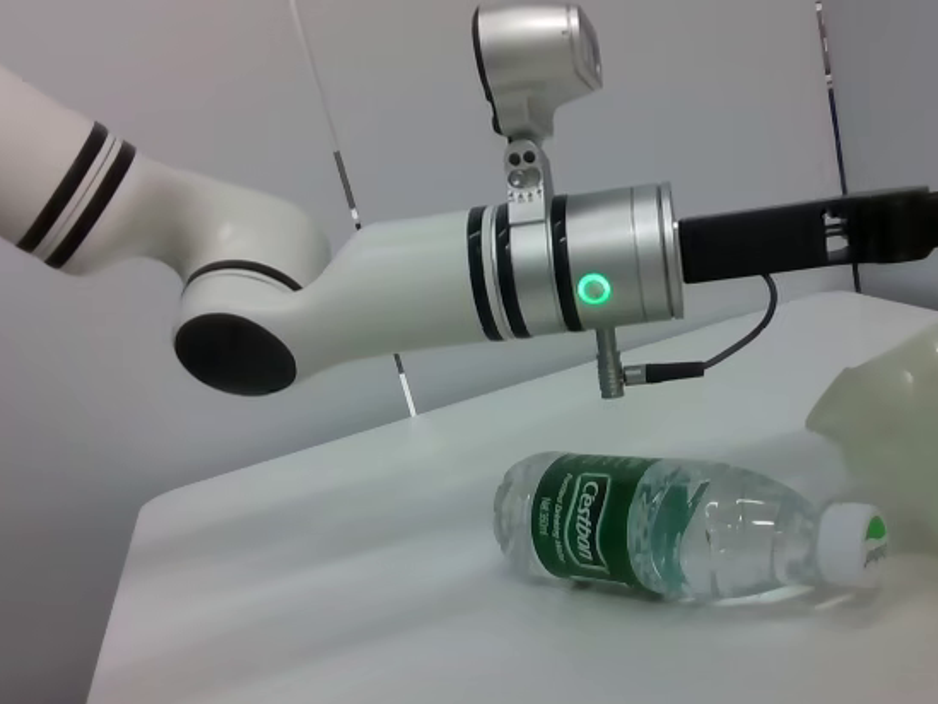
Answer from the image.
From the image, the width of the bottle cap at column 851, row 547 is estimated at 0.028 meters.
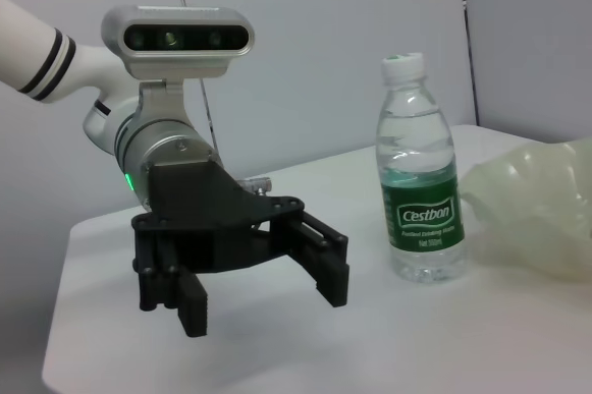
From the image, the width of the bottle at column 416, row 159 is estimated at 0.056 meters.
